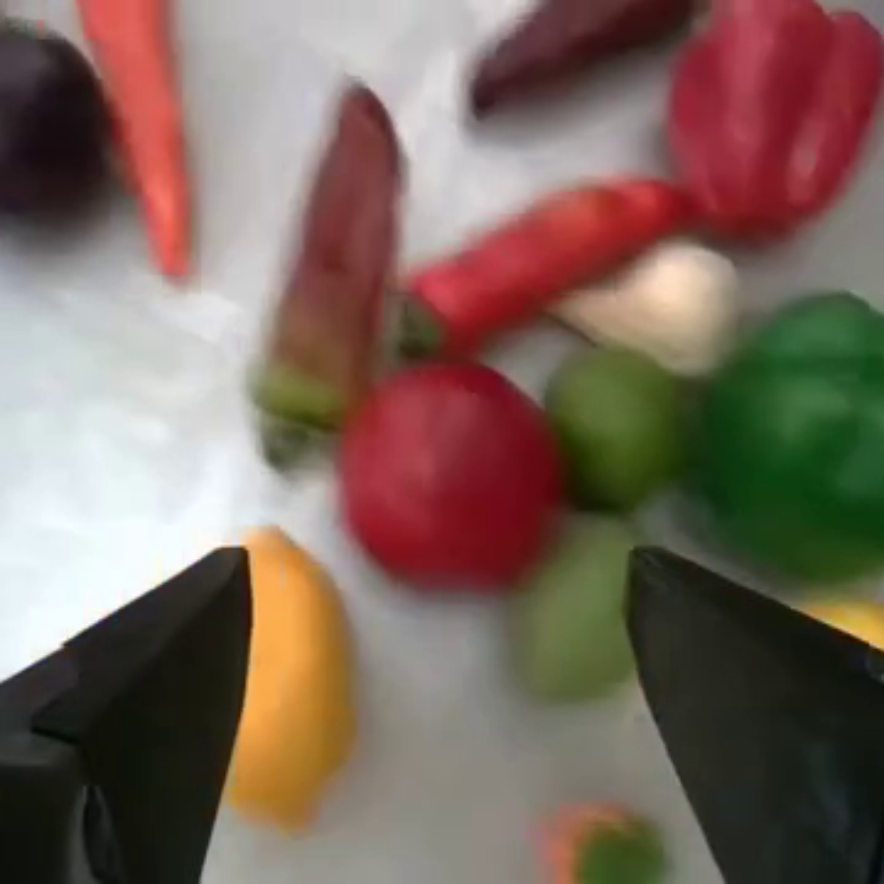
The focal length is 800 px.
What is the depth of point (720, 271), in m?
0.257
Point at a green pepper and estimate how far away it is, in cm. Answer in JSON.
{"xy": [838, 430], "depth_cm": 20.5}
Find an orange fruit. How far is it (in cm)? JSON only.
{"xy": [271, 676], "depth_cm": 20.6}
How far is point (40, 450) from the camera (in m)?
0.265
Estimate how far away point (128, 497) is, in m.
0.262
